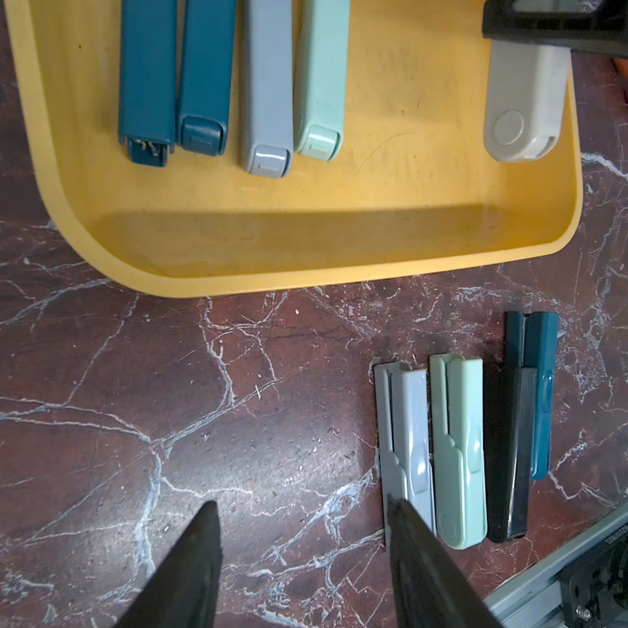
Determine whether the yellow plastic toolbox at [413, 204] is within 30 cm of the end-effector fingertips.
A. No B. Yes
B.
